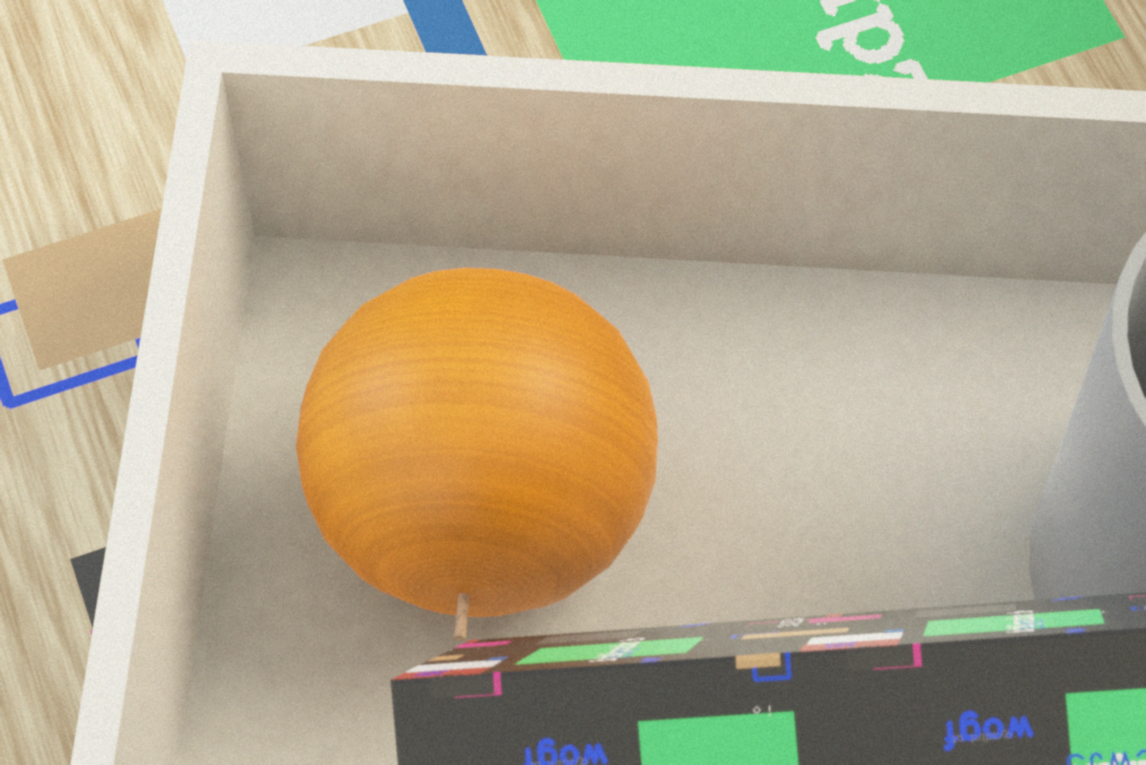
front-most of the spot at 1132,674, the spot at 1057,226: the spot at 1132,674
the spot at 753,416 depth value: 648mm
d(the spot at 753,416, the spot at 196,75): 158mm
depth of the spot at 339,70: 610mm
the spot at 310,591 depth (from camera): 626mm
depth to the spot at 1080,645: 453mm
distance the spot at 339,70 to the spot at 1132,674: 249mm
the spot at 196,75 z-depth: 609mm
